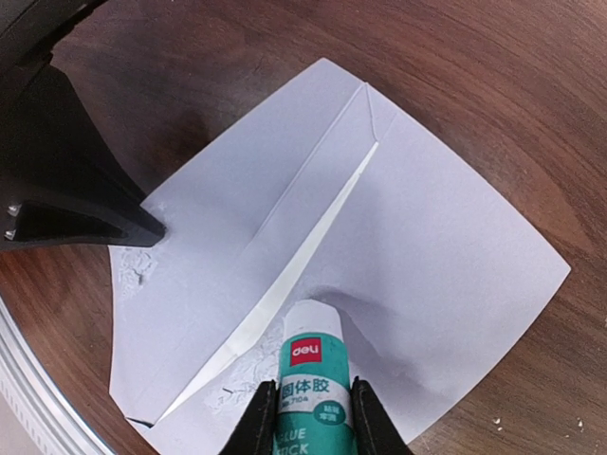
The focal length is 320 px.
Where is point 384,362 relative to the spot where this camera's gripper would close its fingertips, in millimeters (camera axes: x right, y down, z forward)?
(29, 0, 27)

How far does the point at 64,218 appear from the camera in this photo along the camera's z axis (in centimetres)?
10.4

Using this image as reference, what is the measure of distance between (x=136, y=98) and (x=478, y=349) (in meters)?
0.209

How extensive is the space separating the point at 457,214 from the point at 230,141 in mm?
99

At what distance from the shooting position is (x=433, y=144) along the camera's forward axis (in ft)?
0.379

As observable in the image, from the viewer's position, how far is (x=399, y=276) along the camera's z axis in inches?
4.65

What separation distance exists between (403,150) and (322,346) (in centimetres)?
7.7

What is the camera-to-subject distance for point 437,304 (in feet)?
0.375

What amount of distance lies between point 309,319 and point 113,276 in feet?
0.363

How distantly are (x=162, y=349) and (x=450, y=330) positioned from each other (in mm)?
135

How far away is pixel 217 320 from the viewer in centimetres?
13.5

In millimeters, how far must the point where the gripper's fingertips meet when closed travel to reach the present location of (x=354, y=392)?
16

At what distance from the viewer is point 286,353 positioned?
0.314 feet

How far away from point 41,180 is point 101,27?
0.587ft

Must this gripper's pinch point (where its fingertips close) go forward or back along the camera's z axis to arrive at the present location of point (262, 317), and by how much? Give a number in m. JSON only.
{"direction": "forward", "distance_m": 0.038}

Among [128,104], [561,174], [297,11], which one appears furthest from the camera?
[128,104]

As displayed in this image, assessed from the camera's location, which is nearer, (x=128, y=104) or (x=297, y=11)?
(x=297, y=11)

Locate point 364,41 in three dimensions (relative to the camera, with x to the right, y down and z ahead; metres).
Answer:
(0.025, -0.080, 0.123)

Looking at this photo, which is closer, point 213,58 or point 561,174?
point 561,174

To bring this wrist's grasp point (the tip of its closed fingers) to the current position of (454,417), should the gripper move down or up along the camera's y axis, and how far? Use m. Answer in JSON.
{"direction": "down", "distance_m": 0.028}

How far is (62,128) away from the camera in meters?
0.078

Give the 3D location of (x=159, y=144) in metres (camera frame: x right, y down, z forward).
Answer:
(-0.075, -0.041, 0.148)

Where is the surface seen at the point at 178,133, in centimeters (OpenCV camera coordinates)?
(-6.3, -4.5, 14.5)

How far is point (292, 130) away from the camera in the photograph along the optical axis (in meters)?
0.129

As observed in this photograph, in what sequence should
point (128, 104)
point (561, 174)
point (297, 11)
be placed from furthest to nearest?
point (128, 104), point (297, 11), point (561, 174)

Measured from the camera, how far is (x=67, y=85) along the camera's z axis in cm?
8.0
